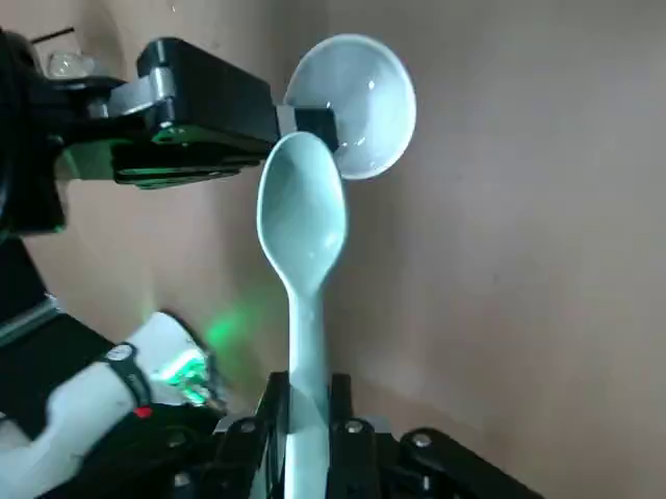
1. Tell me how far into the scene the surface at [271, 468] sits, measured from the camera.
116mm
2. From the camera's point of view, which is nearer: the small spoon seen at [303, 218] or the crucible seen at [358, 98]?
The small spoon
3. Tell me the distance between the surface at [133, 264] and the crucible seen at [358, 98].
663mm
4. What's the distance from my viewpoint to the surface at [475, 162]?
345mm
